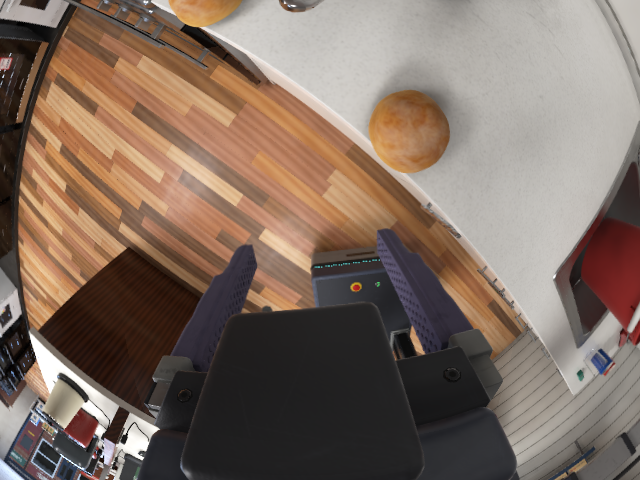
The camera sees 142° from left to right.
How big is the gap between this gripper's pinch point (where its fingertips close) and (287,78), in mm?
196

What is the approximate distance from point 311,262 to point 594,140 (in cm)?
115.8

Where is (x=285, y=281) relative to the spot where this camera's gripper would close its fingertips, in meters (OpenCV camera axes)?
(-0.187, 0.223, 1.236)

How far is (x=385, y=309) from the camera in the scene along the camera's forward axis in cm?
118.3

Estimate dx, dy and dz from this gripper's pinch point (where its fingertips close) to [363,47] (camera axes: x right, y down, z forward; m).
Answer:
(0.050, -0.214, 0.055)

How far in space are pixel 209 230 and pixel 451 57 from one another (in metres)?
1.287

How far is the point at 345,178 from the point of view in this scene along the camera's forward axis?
1185 mm

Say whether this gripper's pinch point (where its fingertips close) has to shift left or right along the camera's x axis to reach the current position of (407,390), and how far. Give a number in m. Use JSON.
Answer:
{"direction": "right", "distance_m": 0.023}

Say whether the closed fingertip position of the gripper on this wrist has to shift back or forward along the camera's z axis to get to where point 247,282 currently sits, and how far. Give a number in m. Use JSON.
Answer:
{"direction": "back", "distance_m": 0.026}

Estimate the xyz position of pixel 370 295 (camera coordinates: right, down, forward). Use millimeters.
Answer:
(230, 253, 1145)

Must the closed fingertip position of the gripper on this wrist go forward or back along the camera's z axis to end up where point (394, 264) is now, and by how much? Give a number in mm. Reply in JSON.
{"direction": "back", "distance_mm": 42}

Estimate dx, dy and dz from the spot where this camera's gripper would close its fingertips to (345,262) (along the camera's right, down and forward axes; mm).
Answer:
(119, 97, 1007)

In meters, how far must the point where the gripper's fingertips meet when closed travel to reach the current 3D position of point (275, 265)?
1.224

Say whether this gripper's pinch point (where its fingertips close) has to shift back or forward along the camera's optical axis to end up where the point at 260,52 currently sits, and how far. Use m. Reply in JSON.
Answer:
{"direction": "forward", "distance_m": 0.054}

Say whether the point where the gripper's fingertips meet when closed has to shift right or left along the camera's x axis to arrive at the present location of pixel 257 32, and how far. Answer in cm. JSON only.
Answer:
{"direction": "left", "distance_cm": 6.5}

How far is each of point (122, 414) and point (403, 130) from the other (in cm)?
121.2

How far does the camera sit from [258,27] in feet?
0.688

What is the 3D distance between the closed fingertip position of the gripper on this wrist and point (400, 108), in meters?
0.155

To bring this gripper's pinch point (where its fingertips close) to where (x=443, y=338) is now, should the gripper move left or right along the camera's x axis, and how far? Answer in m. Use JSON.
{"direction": "right", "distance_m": 0.044}

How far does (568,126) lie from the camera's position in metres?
0.246
